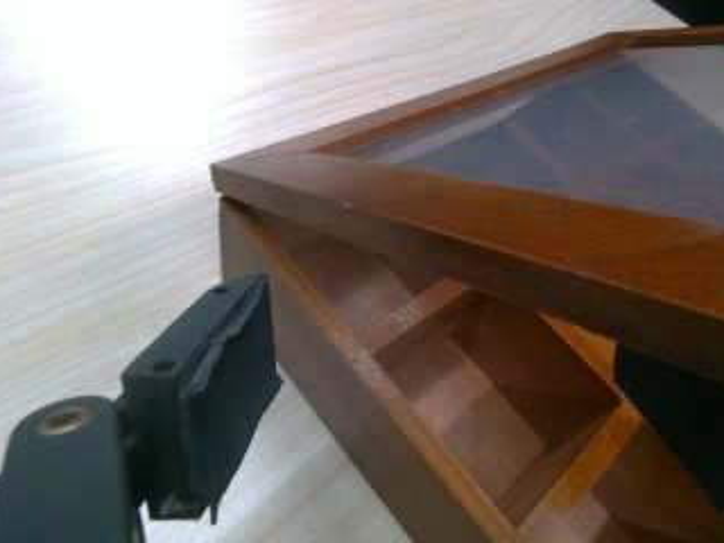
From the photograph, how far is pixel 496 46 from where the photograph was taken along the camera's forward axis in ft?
1.18

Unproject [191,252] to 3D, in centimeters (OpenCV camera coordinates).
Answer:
(-6.9, -0.8, 20.6)

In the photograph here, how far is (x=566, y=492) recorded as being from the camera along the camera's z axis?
0.404 ft

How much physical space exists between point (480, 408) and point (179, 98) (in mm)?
208

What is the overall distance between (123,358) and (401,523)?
0.360 ft

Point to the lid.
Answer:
(598, 238)

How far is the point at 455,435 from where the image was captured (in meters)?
0.18

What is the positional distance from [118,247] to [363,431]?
0.12 metres

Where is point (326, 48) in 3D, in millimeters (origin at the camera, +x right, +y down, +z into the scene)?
(-21, -139, 309)

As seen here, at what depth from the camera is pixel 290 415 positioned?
17.6 centimetres

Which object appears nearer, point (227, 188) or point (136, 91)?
point (227, 188)

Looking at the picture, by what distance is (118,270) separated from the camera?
19.4 cm

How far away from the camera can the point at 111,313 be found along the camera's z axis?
18.4 cm

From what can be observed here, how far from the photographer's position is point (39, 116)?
0.23m

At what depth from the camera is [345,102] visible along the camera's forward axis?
282 mm

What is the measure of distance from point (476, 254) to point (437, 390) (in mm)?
120

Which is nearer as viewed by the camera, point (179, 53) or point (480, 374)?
point (480, 374)

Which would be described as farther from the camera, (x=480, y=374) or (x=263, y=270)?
(x=480, y=374)
